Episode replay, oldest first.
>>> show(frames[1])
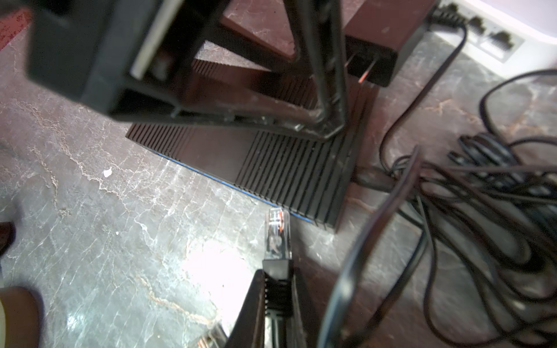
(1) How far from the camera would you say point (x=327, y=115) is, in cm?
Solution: Approx. 7.7 cm.
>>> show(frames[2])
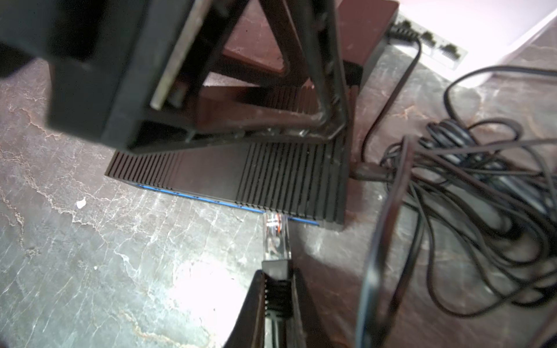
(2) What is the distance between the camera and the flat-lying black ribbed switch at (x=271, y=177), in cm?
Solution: Approx. 9.4 cm.
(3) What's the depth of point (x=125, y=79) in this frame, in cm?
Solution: Approx. 3.7 cm.
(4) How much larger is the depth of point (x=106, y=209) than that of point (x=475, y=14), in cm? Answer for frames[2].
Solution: Approx. 4.2 cm.
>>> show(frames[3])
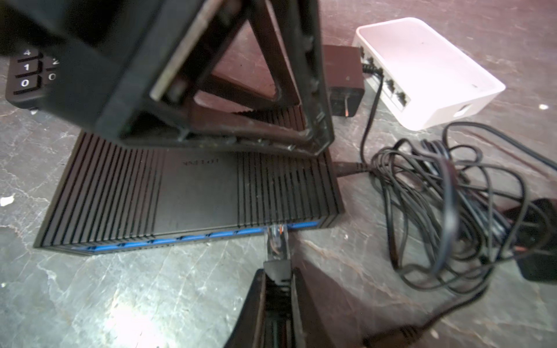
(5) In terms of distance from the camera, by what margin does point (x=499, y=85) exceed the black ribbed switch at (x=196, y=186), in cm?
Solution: Approx. 4.1 cm.
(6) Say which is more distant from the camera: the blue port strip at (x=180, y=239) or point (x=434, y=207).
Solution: Point (x=434, y=207).
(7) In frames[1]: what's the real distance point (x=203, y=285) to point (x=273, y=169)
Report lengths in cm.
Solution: Approx. 7.4 cm.
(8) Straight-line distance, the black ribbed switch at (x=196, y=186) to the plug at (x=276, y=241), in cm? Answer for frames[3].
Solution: Approx. 4.7 cm.
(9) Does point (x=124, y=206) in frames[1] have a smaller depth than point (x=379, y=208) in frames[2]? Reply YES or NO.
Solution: NO.
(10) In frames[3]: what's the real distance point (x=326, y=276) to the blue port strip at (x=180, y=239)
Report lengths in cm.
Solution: Approx. 7.7 cm.
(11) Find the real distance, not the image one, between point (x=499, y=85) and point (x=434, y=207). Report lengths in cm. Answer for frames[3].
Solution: Approx. 10.3 cm.
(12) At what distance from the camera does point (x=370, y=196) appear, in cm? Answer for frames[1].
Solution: Approx. 10.2 cm.
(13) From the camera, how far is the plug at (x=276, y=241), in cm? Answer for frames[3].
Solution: Approx. 9.2 cm.
